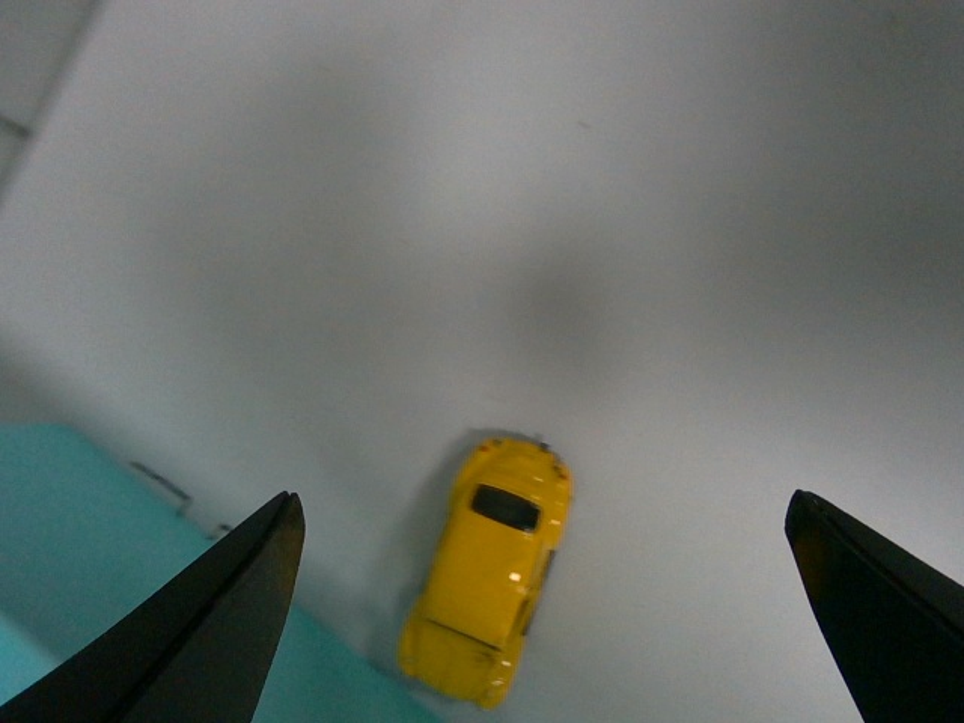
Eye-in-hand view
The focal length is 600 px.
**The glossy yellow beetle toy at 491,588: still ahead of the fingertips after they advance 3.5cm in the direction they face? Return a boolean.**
True

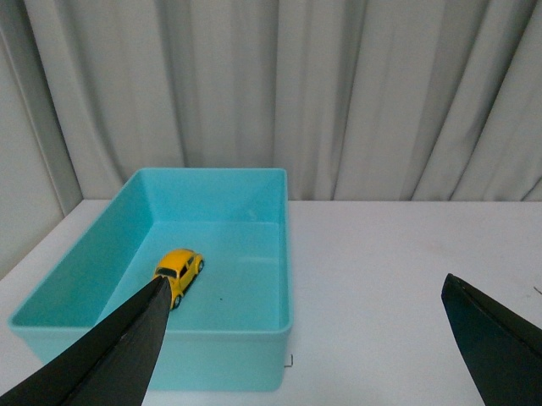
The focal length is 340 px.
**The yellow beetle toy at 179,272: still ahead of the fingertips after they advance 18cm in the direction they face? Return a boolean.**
True

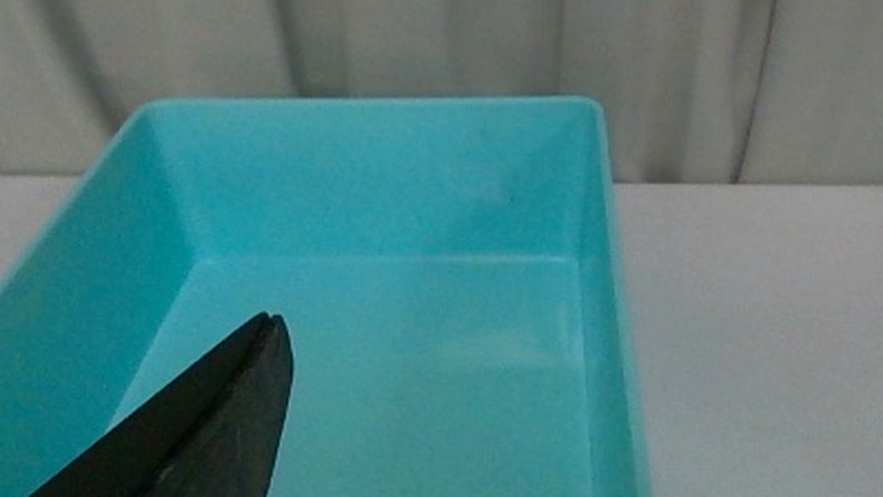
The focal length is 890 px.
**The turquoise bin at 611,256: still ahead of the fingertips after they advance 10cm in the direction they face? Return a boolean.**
True

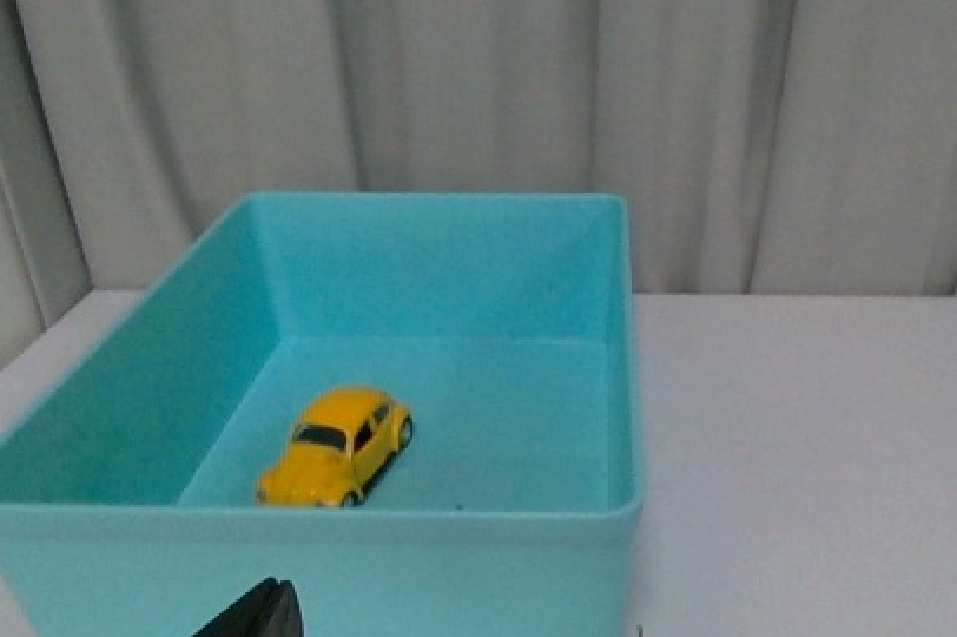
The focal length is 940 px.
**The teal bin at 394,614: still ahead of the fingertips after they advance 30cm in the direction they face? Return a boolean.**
False

